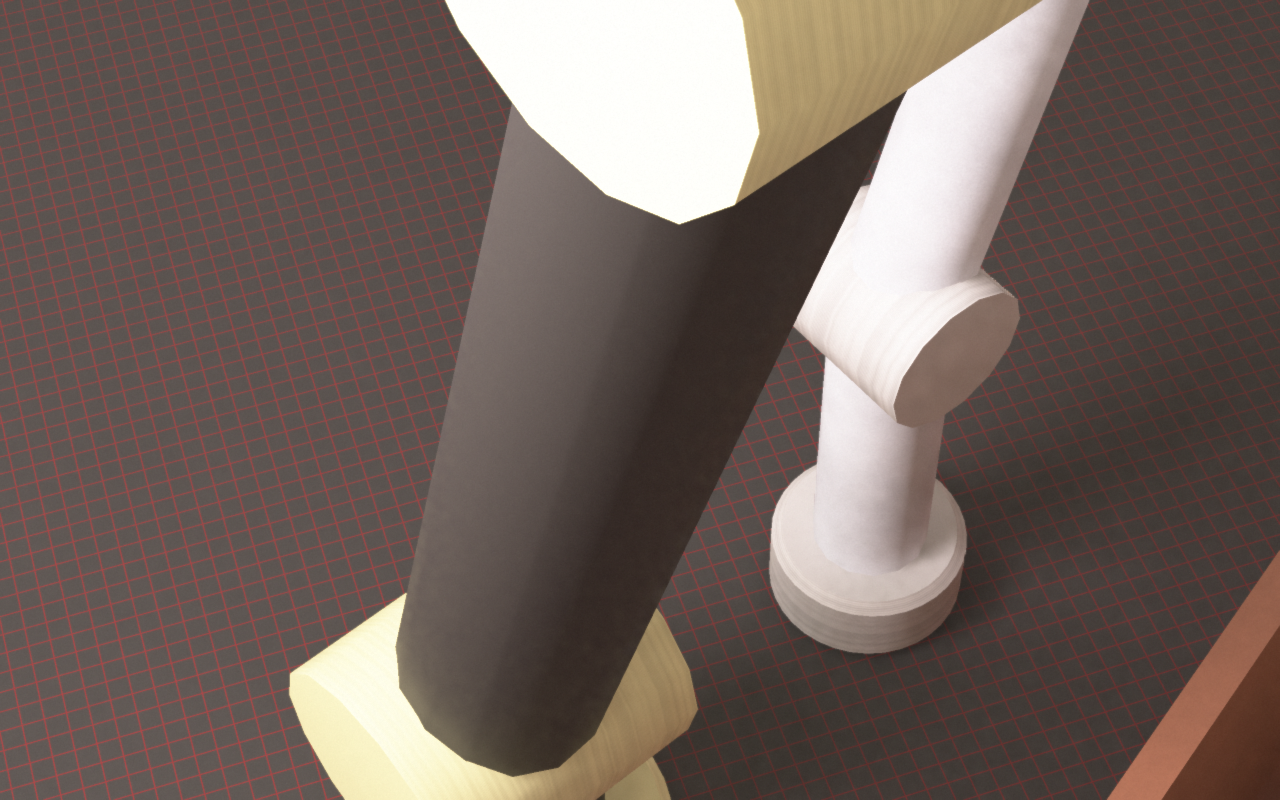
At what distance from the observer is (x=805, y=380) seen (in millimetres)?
1028

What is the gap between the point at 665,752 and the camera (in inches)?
36.40

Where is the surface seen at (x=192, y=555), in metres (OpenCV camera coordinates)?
(-0.178, 0.062, 0.979)

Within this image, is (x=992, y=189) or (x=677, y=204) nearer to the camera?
(x=677, y=204)

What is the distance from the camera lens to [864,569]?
3.040ft

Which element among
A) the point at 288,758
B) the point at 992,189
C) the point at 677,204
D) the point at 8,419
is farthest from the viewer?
the point at 8,419

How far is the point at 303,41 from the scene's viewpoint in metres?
1.149

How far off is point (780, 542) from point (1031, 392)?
148 millimetres

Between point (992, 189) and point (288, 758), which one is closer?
point (992, 189)

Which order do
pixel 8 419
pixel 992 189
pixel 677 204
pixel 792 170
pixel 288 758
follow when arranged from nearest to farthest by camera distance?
pixel 677 204, pixel 792 170, pixel 992 189, pixel 288 758, pixel 8 419

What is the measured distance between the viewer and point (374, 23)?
115.6 cm

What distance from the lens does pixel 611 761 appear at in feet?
2.553

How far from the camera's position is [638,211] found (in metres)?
0.440

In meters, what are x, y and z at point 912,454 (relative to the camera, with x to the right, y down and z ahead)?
(0.096, 0.019, 0.869)

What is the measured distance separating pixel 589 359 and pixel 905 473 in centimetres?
39.8

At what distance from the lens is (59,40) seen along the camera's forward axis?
3.778ft

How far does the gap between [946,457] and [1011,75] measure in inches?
11.31

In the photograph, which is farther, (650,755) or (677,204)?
(650,755)

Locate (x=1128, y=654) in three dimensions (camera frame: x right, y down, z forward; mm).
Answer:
(188, 98, 947)

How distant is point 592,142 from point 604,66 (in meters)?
0.021

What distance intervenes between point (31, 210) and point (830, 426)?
0.410m

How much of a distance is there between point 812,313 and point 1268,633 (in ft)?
0.652

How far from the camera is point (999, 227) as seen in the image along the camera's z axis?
1.077m
